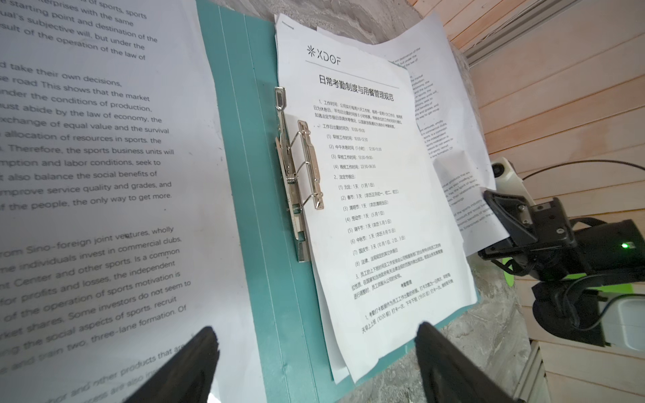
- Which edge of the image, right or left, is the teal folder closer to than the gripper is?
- left
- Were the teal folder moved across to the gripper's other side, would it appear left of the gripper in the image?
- no
